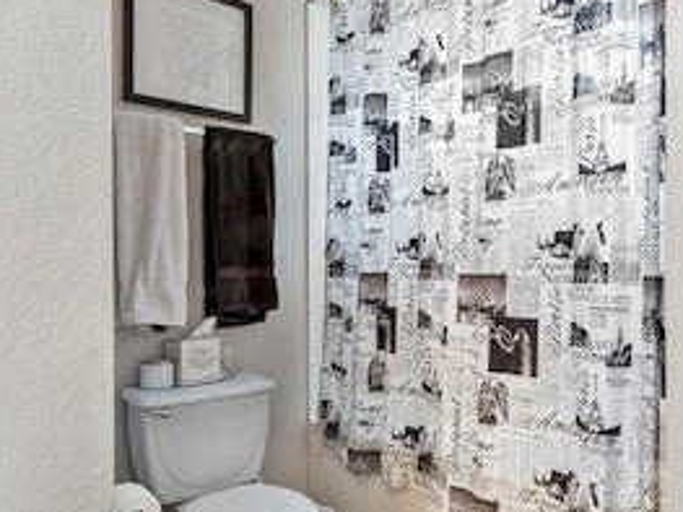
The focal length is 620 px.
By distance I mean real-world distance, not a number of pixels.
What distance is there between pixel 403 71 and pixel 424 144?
27 cm

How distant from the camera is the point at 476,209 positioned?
170 centimetres

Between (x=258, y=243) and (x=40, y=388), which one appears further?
(x=258, y=243)

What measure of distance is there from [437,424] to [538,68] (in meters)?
1.04

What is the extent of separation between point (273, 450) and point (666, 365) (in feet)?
4.81

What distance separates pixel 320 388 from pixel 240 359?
1.09ft

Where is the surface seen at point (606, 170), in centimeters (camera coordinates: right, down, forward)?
(61, -19, 138)

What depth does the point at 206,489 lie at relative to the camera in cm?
190

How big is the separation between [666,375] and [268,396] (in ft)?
4.15

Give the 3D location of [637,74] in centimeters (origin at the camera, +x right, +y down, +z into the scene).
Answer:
(65, -39, 133)

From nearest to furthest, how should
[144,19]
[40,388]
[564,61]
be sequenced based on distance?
[40,388]
[564,61]
[144,19]

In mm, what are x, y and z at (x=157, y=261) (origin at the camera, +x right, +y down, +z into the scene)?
(-541, 25, 1912)

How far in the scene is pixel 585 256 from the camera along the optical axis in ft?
4.67

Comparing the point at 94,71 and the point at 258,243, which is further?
the point at 258,243

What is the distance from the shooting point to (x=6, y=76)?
108 cm

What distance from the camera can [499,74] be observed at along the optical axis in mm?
1655

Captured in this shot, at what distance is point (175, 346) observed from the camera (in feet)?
6.56

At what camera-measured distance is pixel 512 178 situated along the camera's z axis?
161 centimetres

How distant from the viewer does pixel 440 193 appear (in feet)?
5.97

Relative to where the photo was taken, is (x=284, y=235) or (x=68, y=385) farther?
(x=284, y=235)

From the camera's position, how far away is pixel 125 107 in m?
2.01

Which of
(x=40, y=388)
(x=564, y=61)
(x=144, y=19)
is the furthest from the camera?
(x=144, y=19)

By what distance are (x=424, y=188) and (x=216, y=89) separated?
0.81m
